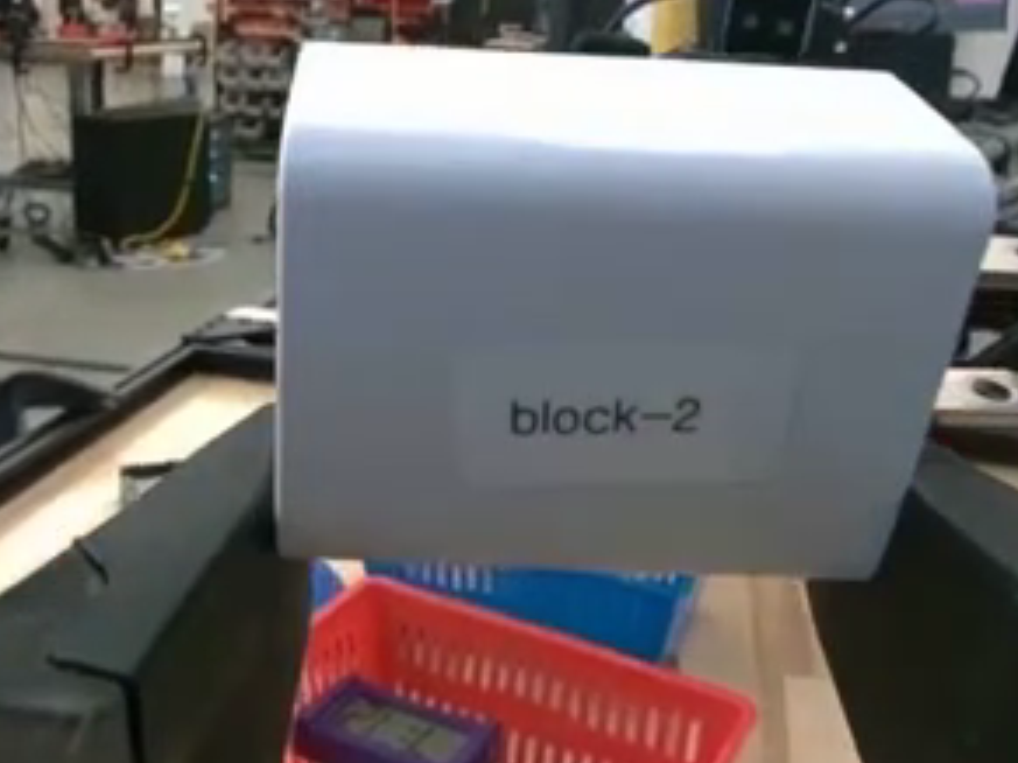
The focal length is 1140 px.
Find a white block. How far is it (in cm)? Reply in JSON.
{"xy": [624, 306], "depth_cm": 7.3}
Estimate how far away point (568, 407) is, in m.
0.076
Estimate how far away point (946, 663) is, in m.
0.076
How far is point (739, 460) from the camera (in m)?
0.078
